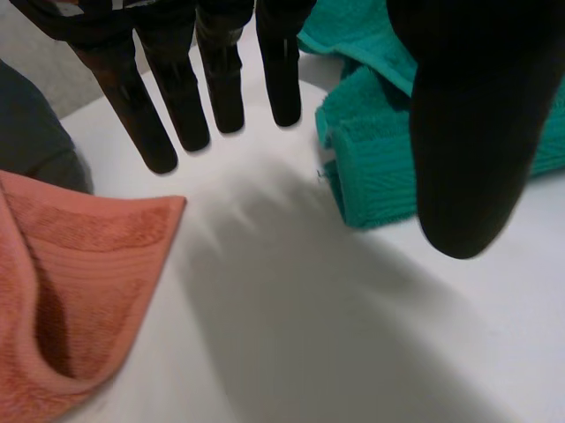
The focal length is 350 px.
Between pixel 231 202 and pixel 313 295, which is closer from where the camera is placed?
pixel 313 295

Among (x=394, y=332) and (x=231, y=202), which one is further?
(x=231, y=202)

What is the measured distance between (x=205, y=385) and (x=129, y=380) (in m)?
0.038

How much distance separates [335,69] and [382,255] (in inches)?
8.97

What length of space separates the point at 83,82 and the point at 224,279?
0.578m

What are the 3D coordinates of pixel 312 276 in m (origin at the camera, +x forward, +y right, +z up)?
(0.164, 0.014, -0.029)

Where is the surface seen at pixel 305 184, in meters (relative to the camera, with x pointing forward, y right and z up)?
(0.212, 0.013, 0.018)

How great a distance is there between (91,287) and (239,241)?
0.088 metres

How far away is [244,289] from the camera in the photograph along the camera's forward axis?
171mm

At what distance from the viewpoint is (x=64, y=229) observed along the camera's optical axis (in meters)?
0.225

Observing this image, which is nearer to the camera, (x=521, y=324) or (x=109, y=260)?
(x=521, y=324)

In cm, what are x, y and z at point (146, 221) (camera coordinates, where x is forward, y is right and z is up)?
(22.3, -8.8, -0.5)

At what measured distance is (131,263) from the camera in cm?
20.1

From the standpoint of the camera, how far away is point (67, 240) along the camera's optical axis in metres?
0.220

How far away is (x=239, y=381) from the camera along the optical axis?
13.9 centimetres

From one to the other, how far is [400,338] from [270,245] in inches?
3.13

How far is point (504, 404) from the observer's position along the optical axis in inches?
4.51

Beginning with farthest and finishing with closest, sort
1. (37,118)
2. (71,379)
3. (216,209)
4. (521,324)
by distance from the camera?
(37,118)
(216,209)
(71,379)
(521,324)

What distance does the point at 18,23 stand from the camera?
51.7 cm

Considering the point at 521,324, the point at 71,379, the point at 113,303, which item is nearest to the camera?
the point at 521,324

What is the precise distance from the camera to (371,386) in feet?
0.414

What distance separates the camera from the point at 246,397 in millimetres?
133

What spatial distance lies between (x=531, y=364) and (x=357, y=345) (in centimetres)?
6.0
